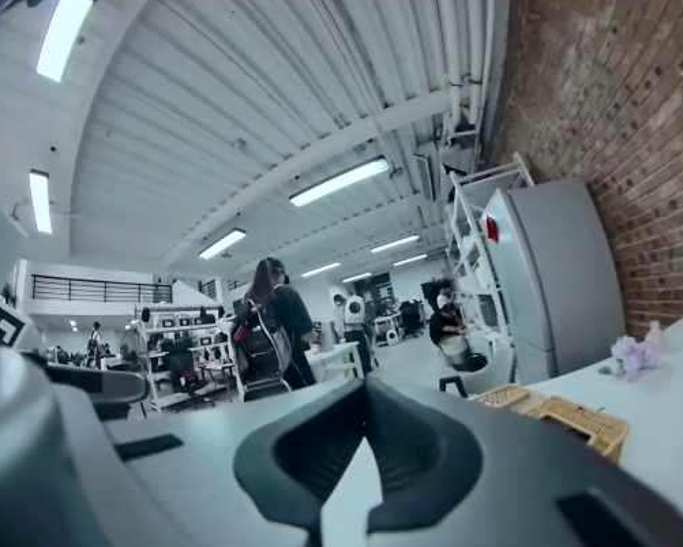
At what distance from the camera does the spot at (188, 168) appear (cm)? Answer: 195.0
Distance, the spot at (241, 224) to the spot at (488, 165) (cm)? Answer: 382.8
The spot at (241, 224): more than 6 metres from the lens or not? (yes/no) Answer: No
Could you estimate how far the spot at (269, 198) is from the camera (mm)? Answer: 2919
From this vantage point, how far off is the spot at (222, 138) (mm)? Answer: 1729
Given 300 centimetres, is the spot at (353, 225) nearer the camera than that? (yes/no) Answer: No
